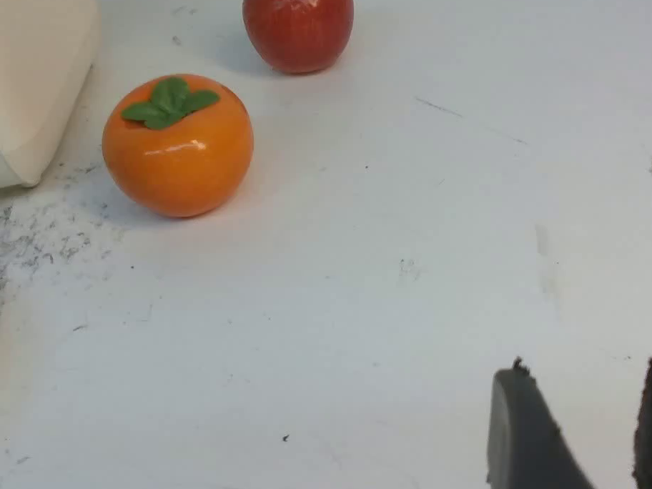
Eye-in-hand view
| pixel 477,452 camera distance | 23.6 cm |
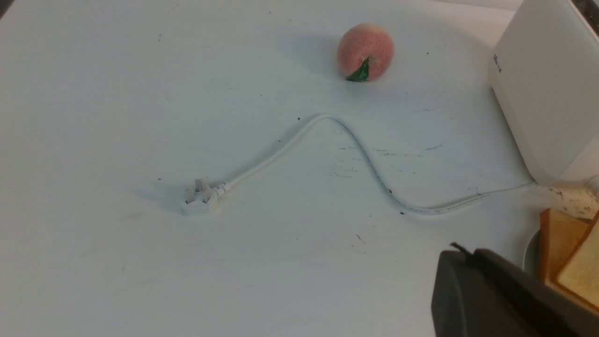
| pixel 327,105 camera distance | 56.5 cm |
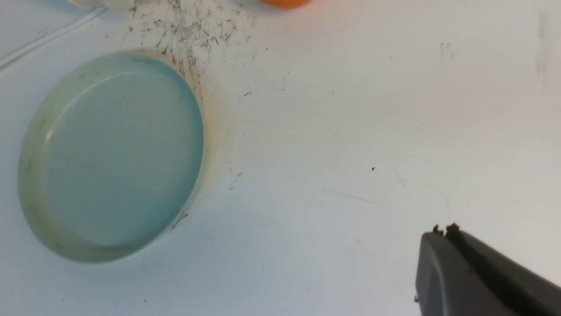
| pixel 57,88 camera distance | 37.4 cm |
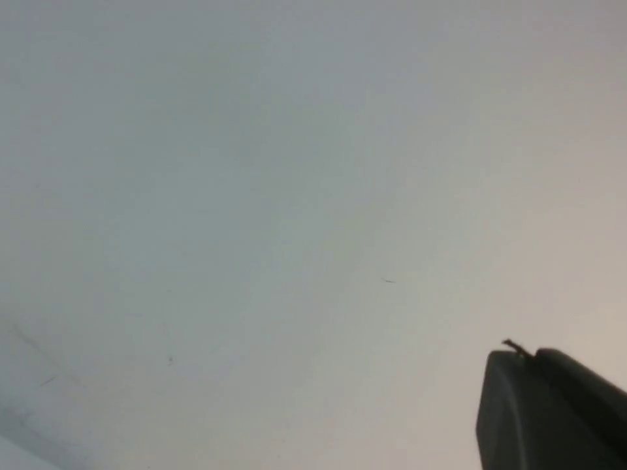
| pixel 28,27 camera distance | 62.8 cm |
